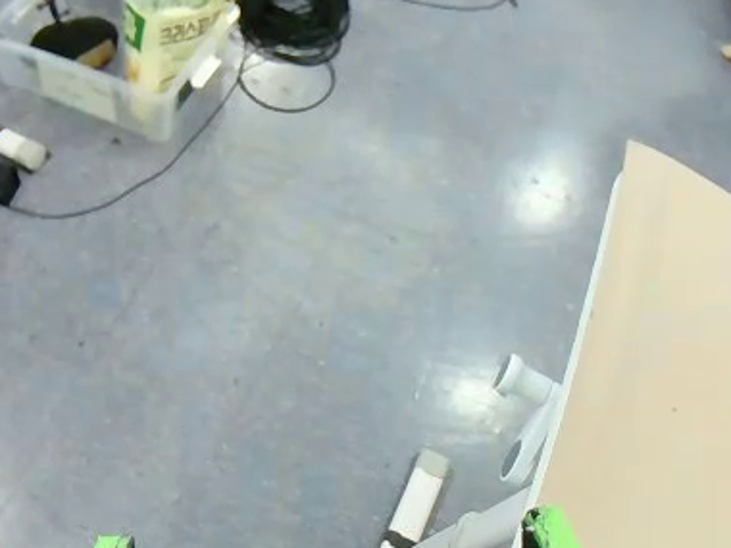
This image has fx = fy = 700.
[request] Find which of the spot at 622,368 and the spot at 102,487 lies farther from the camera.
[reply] spot at 102,487
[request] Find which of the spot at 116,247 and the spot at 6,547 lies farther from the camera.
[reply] spot at 116,247
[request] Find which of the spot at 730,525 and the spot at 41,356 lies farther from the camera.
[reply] spot at 41,356
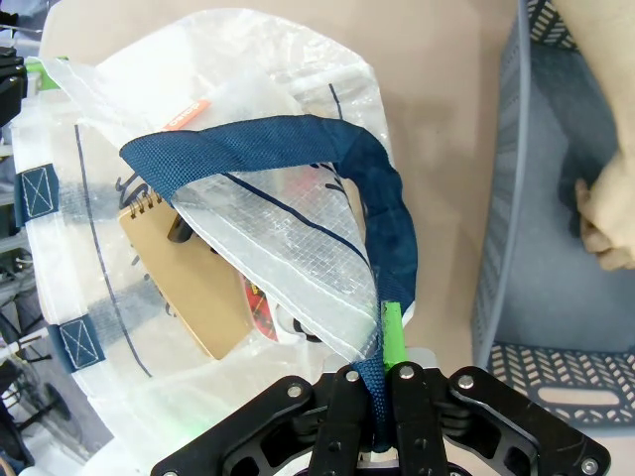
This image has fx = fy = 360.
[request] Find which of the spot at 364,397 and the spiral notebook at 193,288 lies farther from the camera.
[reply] spiral notebook at 193,288
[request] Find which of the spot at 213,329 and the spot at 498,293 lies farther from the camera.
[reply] spot at 213,329
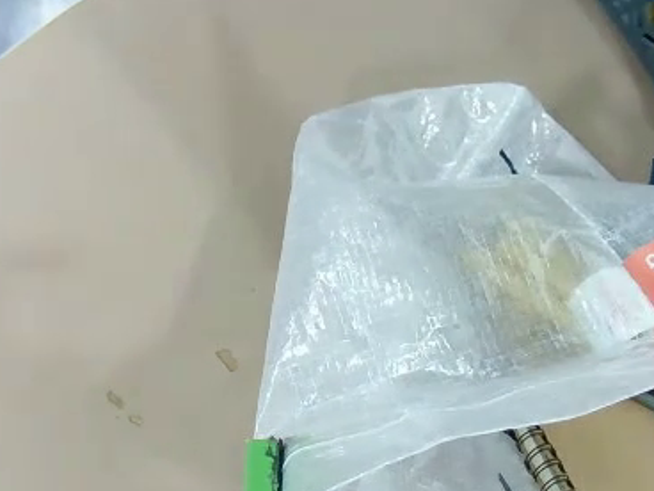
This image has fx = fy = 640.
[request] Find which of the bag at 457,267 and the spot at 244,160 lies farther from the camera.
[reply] spot at 244,160
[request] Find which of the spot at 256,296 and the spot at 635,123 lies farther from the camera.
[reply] spot at 635,123
